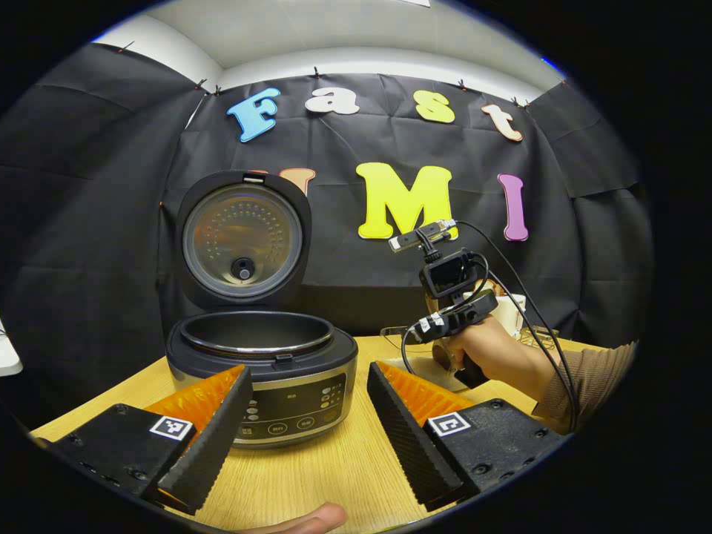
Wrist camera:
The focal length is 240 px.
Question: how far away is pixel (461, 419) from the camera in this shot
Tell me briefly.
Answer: 2.6 inches from the camera.

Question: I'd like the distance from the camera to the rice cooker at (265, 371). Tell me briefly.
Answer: Depth: 6.1 inches.

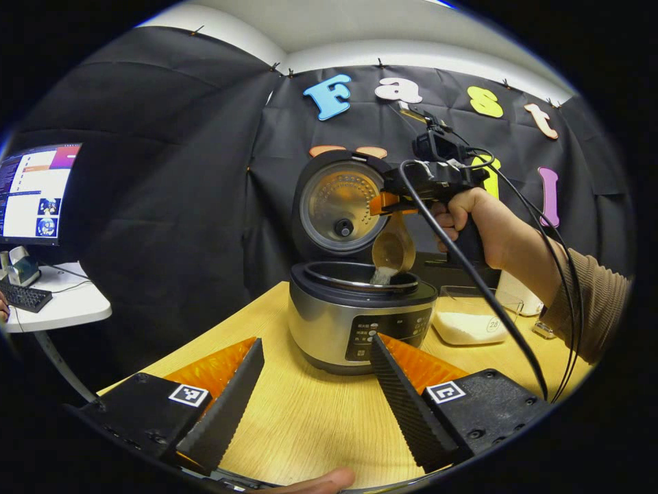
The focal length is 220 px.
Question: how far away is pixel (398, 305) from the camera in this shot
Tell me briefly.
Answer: 8.9 inches from the camera.

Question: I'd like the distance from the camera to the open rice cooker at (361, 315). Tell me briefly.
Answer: Depth: 8.4 inches.

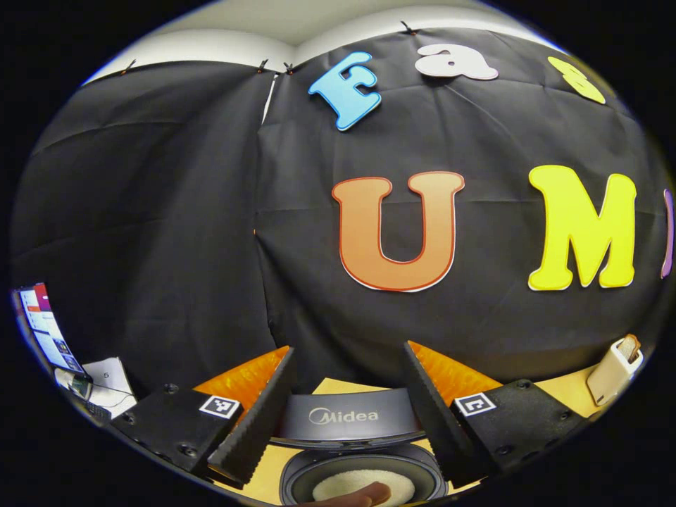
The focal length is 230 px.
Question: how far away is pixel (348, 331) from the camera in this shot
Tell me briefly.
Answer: 21.0 inches from the camera.

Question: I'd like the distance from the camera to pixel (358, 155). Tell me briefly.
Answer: Depth: 19.8 inches.

